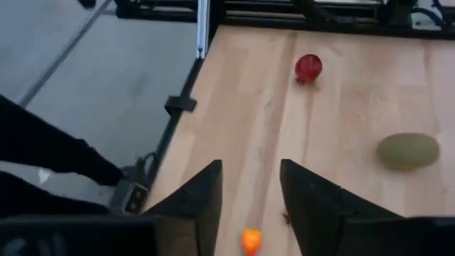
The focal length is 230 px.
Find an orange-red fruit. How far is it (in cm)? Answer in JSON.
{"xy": [308, 65], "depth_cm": 39.9}
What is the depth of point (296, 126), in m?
0.39
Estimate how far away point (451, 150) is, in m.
0.34
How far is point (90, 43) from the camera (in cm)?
189.0
